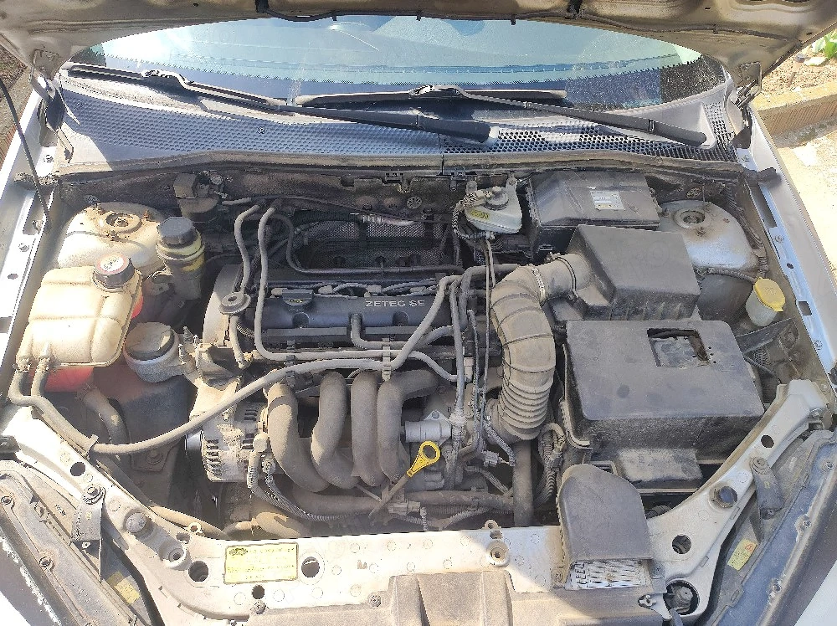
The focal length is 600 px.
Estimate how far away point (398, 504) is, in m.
1.030
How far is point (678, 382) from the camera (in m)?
0.966
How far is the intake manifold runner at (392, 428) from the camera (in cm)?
108.5
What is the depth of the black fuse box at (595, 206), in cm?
117.5
